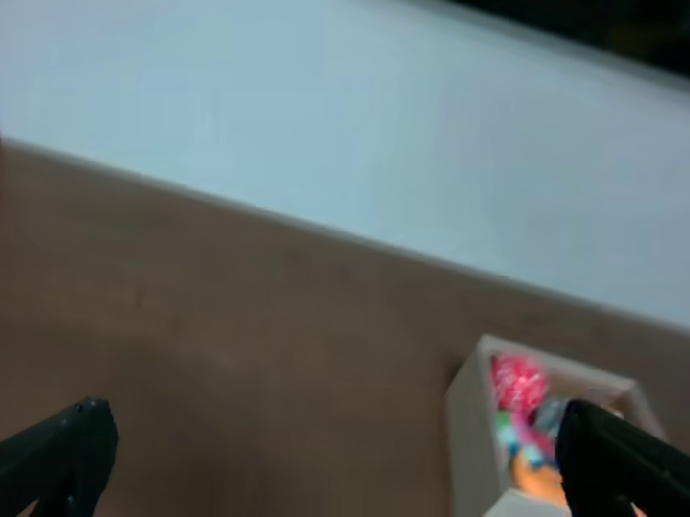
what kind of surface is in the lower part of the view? it's a plain brown surface that looks a bit like wood.
Estimate the distance from the camera to the container @ (472, 430). Give it in cm. 46.8 centimeters from the camera.
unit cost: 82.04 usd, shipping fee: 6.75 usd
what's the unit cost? 82.04 usd
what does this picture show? a blurry view past two dark gripper fingers of a brown surface with a light-colored box of bright items on it.
How far is the spot at (515, 359) from me, looking through this camera in cm? Maybe 50.0 centimeters.
The spot at (651, 262): less than 33 centimeters from camera? True or false? False
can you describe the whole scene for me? a pale open box full of colorful items, including pink and orange ones, sits on a brown surface at the lower right. dark gripper fingers poke in from both bottom corners, and a plain white area stretches across the upper part of the view. the picture is a bit blurry.
Is the spot at (358, 244) less than 40 centimeters out from the lens? True or false? False
